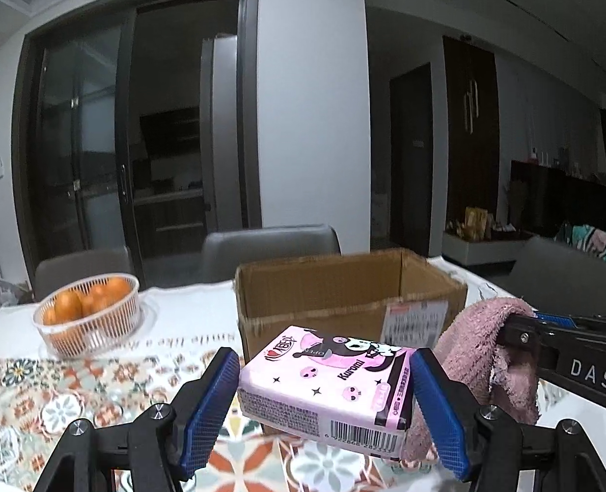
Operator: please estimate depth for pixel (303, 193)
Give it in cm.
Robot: 152.8 cm
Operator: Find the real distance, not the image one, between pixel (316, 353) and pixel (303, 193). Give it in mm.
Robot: 1437 mm
